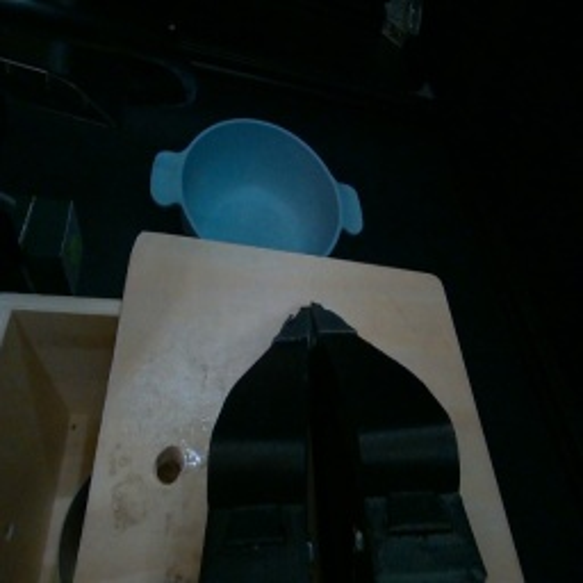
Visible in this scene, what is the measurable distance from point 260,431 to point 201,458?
0.06 m

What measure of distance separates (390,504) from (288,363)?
0.130ft

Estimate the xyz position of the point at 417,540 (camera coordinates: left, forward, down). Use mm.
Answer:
(-24, 67, 35)

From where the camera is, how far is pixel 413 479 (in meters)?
0.07

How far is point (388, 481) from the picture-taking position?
71mm

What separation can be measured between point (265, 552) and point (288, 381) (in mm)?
32

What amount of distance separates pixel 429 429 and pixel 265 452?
34 mm

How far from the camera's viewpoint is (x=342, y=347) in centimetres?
10.8

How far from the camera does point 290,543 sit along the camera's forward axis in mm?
67

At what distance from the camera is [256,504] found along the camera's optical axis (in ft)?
0.23

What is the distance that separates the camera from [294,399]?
0.278ft

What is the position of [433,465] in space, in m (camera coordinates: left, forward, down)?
(-0.029, 0.071, 0.026)

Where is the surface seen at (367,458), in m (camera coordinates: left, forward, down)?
(-0.015, 0.072, 0.025)

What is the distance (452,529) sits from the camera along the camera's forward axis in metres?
0.07

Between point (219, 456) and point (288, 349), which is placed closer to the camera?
point (219, 456)

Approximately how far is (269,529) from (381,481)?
2.3cm

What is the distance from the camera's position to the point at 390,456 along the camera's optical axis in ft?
0.23

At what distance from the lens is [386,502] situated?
0.234 ft
